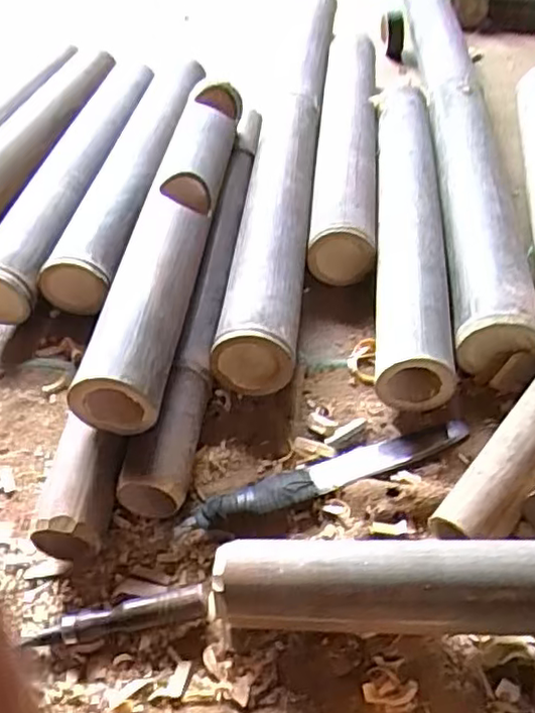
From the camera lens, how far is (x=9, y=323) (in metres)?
0.75

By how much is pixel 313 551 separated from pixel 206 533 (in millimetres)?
117

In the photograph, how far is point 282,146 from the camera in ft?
2.75

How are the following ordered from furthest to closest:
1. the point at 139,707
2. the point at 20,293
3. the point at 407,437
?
the point at 20,293 → the point at 407,437 → the point at 139,707

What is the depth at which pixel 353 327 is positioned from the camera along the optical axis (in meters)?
0.71

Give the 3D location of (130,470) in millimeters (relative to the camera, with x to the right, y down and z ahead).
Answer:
(-114, 95, 548)

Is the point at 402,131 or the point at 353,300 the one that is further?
the point at 402,131

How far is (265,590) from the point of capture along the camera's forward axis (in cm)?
46.0

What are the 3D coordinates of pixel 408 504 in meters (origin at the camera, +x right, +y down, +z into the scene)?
(0.117, 0.123, 0.546)

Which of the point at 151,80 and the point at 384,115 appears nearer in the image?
the point at 384,115

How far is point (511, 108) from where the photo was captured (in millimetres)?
1027

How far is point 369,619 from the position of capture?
0.44 meters

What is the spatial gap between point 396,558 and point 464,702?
0.10m

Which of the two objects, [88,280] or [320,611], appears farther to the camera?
[88,280]

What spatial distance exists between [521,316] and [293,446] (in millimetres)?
237

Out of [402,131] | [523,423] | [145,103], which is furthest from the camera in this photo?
[145,103]

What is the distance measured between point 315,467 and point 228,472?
3.17 inches

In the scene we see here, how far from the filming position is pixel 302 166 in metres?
0.80

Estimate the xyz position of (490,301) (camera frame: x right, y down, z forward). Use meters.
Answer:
(0.206, -0.051, 0.617)

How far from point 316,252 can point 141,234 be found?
7.61 inches

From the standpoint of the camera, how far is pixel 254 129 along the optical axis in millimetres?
924

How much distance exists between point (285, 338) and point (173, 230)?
0.17 meters

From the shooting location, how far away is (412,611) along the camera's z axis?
1.430 ft
